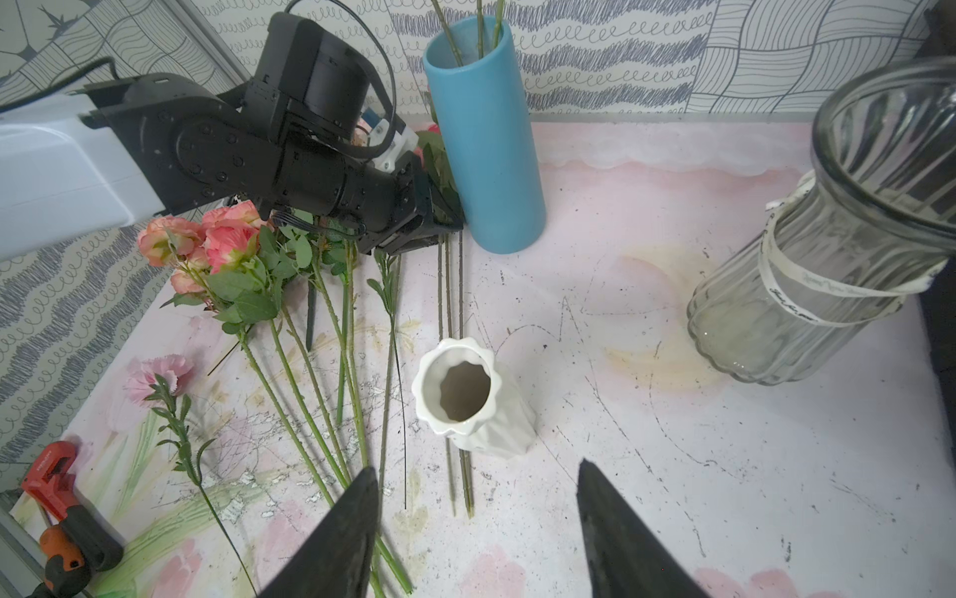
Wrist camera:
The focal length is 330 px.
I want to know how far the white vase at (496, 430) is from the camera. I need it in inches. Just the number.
7.7
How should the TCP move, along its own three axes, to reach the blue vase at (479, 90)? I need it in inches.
right: 0.1; up: 4.0; forward: 9.0
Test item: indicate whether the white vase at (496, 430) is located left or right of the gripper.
right
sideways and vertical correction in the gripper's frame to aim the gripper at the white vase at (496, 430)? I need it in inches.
right: 0.5; down: 2.6
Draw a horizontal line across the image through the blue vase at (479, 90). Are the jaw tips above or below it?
below
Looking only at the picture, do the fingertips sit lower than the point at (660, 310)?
yes
